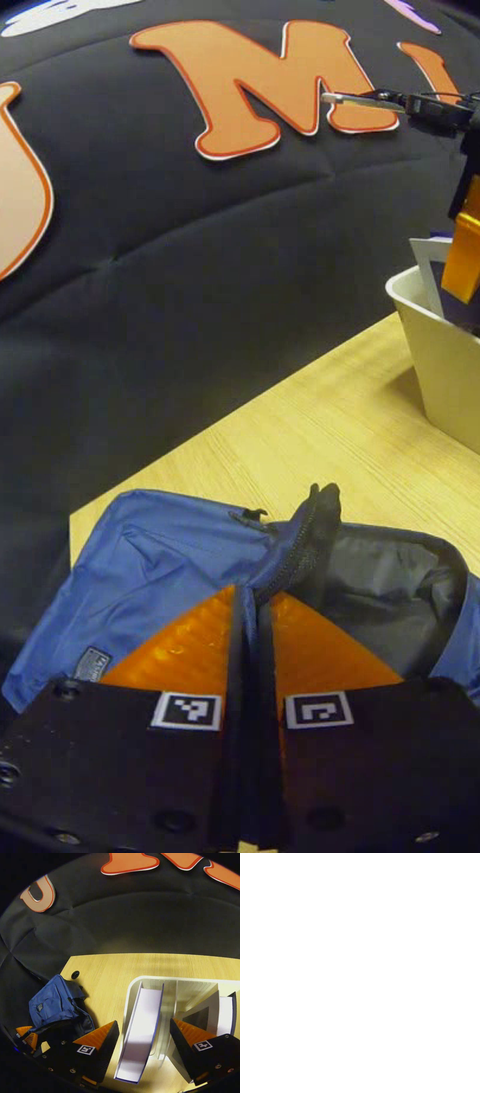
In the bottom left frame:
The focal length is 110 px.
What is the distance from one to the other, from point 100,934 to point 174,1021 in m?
0.38

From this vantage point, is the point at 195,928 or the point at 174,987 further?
the point at 195,928

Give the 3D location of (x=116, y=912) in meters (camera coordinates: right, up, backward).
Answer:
(-0.017, 0.190, -0.252)

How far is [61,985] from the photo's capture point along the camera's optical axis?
34.7 centimetres

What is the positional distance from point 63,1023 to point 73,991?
5.27 inches

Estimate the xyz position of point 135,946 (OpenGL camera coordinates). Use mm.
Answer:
(61, 122, -412)

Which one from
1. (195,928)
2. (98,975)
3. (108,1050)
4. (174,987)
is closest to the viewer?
(108,1050)

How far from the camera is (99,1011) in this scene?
36.1cm

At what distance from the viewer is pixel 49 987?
36.8cm

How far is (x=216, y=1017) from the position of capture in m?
0.08

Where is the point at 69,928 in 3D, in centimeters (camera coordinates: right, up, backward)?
(-20.1, 19.0, -34.3)

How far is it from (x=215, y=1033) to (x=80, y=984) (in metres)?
0.50

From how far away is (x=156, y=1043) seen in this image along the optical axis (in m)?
0.24

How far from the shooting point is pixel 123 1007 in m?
0.34

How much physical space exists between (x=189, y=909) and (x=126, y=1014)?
0.980ft

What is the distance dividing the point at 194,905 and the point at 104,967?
16.81 inches

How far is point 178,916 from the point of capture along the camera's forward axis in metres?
0.21

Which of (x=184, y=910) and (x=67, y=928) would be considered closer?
(x=184, y=910)

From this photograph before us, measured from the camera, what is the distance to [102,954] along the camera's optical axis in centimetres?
53.2

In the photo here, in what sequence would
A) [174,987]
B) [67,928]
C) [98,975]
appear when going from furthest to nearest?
[98,975], [67,928], [174,987]

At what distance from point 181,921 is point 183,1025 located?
0.927 ft

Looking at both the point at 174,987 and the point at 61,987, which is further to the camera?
the point at 61,987

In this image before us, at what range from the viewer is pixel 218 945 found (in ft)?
0.82
